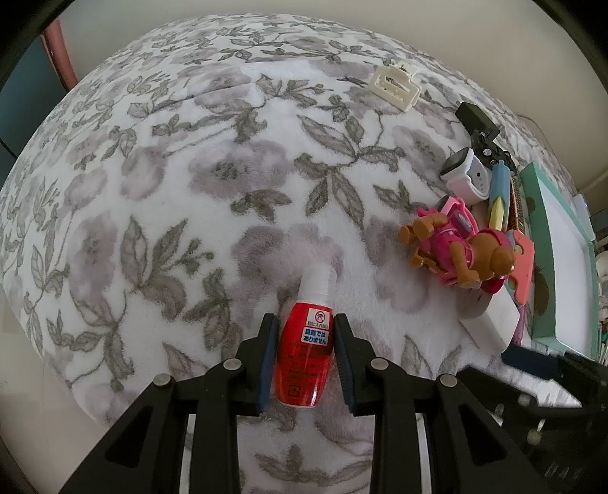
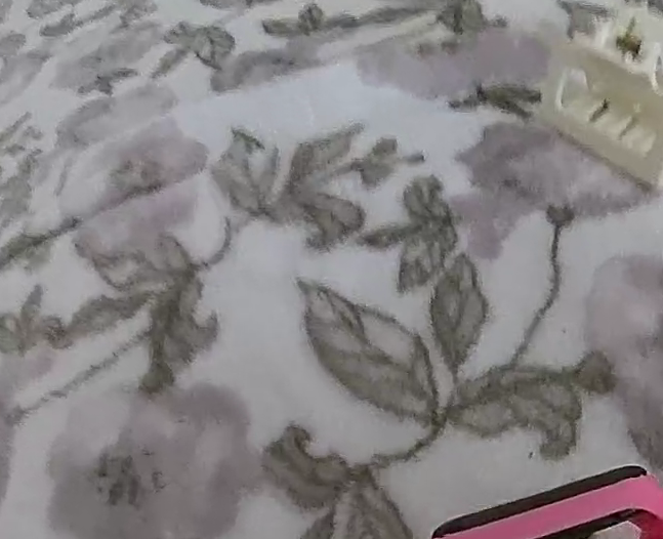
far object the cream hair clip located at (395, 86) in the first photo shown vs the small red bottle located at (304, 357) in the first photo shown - The cream hair clip
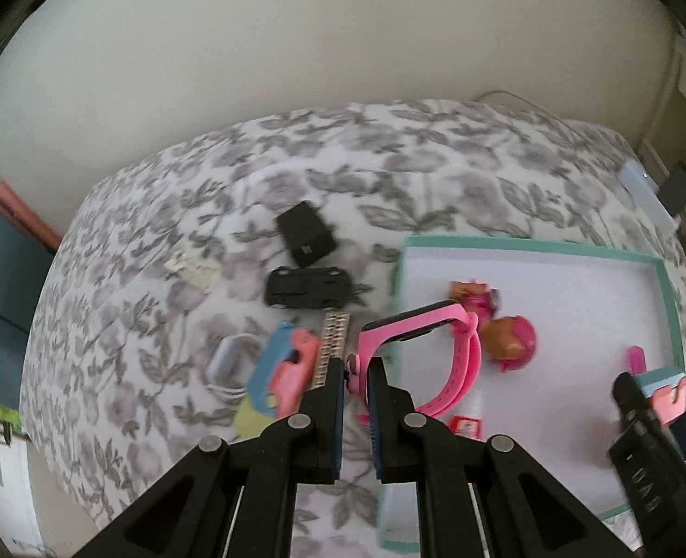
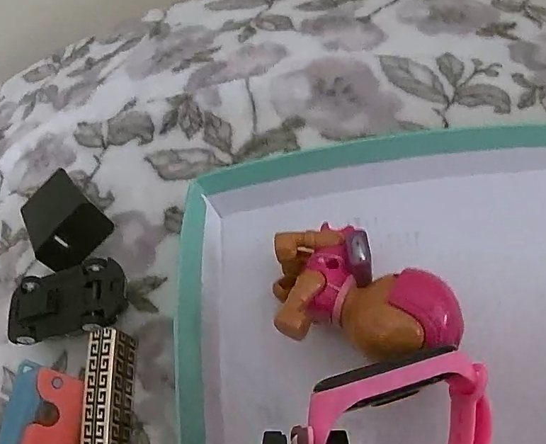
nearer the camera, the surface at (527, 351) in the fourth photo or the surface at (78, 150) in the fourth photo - The surface at (527, 351) in the fourth photo
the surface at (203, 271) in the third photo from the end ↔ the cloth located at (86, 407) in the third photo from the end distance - 6.1cm
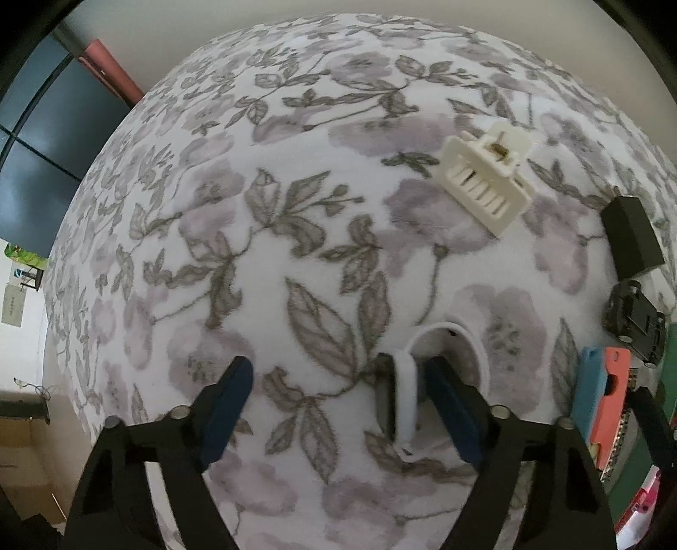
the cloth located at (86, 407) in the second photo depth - 19.9cm
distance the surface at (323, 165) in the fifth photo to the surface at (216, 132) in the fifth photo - 13.8cm
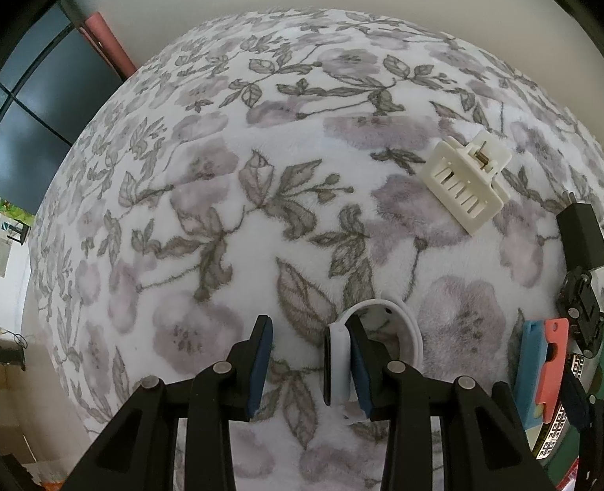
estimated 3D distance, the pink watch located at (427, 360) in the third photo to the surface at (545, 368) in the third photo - 10.1cm
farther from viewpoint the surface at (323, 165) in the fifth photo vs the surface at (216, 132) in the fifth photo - The surface at (216, 132) in the fifth photo
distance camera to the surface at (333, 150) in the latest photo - 15.6cm
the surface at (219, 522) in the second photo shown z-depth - 16.3cm
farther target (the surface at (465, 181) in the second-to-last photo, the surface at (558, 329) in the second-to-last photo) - The surface at (465, 181) in the second-to-last photo
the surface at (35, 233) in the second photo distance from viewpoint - 26.3cm
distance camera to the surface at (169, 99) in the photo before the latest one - 26.7cm
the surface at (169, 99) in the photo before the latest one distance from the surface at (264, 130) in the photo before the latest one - 29.0cm
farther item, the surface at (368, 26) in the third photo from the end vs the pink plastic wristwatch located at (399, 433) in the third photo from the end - The surface at (368, 26) in the third photo from the end
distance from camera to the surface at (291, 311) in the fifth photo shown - 13.7cm
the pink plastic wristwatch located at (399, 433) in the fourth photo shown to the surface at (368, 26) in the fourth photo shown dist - 26.8cm
